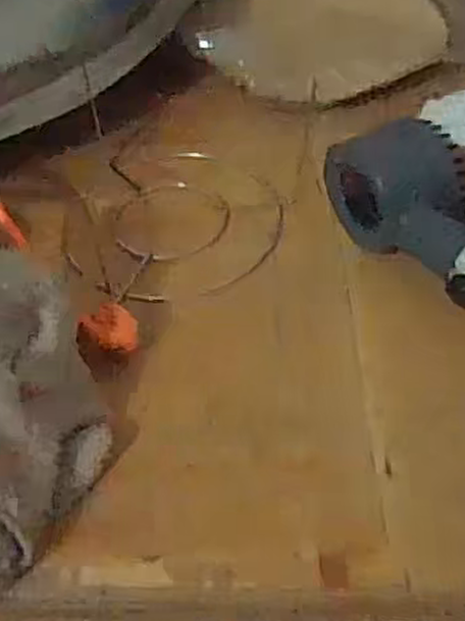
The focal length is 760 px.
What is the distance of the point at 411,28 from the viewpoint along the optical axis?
2.037ft

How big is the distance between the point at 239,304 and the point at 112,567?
0.17m

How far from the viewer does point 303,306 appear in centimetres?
46.0

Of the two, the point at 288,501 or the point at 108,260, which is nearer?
the point at 288,501

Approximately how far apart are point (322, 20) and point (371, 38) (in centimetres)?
4.4

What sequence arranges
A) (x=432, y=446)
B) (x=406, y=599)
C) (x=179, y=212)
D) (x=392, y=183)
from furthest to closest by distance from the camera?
(x=179, y=212), (x=392, y=183), (x=432, y=446), (x=406, y=599)

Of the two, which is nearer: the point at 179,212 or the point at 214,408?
the point at 214,408

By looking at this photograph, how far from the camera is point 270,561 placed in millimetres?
360

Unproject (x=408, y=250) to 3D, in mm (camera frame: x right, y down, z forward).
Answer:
(103, -36, 456)

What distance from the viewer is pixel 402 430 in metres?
0.40

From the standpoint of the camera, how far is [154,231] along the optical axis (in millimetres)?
507

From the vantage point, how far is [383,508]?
0.37 meters

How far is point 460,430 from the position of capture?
1.291 feet

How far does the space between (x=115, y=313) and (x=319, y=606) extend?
181mm

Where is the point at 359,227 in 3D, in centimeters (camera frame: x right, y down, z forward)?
(7.8, -5.2, 47.3)

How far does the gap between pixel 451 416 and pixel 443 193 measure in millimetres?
133

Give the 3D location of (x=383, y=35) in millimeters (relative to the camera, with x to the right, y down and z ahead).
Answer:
(125, -228, 619)

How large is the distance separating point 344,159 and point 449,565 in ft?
0.78

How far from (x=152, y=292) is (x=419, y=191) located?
0.566ft

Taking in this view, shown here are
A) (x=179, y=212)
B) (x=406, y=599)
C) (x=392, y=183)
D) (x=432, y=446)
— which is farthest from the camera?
(x=179, y=212)

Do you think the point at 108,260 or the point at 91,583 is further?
the point at 108,260

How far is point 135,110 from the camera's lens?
0.55m

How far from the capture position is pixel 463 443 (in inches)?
15.36
